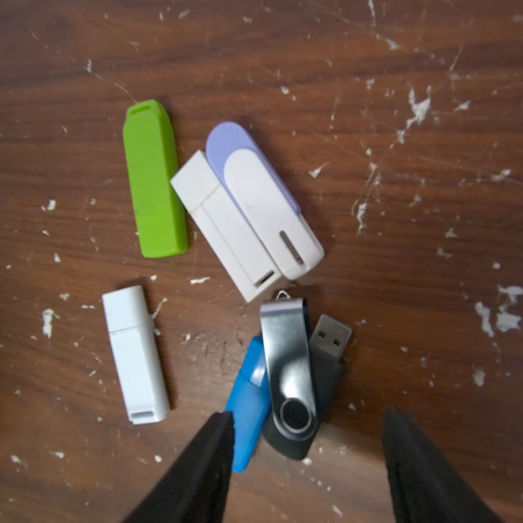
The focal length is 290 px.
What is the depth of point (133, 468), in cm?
14.3
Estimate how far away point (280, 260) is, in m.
0.109
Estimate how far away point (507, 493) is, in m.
0.100
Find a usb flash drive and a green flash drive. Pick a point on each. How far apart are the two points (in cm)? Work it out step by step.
Usb flash drive: pixel (124, 303), depth ≈ 13.1 cm
Green flash drive: pixel (147, 127), depth ≈ 12.3 cm
Difference in the image plane ≈ 7.1 cm
Depth difference = 13.1 − 12.3 = 0.8 cm
Total distance = √(difference in the image plane² + depth difference²) = √(7.1² + 0.8²) = 7.1 cm
